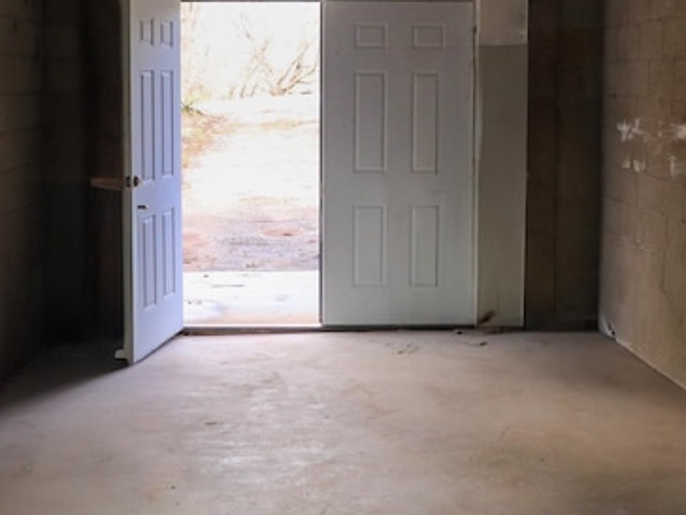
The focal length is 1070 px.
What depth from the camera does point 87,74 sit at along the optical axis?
627cm

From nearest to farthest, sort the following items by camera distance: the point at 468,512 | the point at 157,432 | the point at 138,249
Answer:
1. the point at 468,512
2. the point at 157,432
3. the point at 138,249

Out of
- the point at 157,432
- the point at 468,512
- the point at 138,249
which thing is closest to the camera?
the point at 468,512

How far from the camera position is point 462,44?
6.43 metres

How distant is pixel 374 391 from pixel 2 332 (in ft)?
6.38

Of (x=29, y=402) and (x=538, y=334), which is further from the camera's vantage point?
(x=538, y=334)

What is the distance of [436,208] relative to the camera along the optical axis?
6.54m

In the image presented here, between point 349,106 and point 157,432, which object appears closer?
point 157,432

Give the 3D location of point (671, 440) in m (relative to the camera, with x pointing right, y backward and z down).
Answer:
(1.39, -4.57, 0.77)

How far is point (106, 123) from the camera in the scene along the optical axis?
6.31 metres

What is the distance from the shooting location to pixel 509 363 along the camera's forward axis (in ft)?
19.1

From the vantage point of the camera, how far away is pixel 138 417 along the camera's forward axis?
4830mm

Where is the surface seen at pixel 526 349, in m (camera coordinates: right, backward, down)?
(1.05, -6.13, 0.52)

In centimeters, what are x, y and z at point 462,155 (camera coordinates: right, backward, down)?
(73, -650, -62)

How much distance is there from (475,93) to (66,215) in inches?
101

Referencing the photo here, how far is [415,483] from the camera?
4061mm

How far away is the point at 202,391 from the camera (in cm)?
524

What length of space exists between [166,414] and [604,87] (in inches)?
131

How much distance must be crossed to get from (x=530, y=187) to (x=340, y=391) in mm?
2018

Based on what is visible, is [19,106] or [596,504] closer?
[596,504]

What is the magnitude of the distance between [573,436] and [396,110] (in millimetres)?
2567

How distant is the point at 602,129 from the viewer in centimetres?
650

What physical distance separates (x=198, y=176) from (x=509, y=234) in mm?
8236
